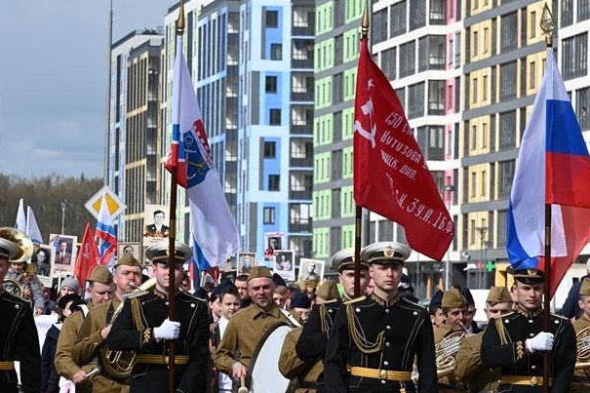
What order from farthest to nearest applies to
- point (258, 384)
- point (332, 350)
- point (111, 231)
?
point (111, 231)
point (258, 384)
point (332, 350)

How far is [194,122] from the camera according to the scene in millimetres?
15629

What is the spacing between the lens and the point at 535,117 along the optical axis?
14.7m

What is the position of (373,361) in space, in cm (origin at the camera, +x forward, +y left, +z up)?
(1220, -47, -98)

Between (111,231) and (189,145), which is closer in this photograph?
(189,145)

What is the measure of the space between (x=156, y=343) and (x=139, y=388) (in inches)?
12.7

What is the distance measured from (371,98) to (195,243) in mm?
1892

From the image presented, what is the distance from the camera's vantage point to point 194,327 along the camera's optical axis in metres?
13.2

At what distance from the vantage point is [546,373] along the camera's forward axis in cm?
1279

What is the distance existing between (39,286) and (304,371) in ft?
55.1

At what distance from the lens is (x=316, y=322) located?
12.6 m

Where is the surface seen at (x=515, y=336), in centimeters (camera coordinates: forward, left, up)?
(1308, -141, -90)

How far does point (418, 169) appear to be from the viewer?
51.2 ft

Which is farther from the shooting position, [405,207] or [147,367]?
[405,207]

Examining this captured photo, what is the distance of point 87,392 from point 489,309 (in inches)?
119

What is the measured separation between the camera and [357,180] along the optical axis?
1492 centimetres

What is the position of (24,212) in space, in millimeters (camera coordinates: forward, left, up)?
(43899, 5771, -334)

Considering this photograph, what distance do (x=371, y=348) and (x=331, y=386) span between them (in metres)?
0.33

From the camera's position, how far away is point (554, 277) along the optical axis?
15061 mm

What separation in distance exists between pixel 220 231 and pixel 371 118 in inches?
59.9

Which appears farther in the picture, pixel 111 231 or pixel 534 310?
pixel 111 231

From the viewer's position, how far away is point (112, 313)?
1427cm

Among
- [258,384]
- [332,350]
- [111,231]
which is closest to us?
[332,350]
